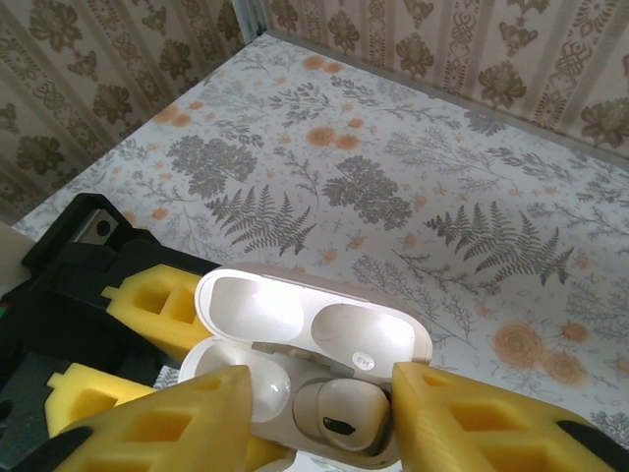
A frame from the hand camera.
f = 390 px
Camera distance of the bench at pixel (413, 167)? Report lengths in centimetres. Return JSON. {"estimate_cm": 50.5}
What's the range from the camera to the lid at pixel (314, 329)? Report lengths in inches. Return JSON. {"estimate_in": 3.7}
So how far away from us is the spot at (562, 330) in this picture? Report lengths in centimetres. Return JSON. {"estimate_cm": 37.1}
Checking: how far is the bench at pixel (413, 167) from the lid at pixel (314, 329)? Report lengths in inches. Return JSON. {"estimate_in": 17.5}
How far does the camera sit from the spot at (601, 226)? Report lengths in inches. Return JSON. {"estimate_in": 16.6}
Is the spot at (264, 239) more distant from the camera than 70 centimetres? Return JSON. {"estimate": false}
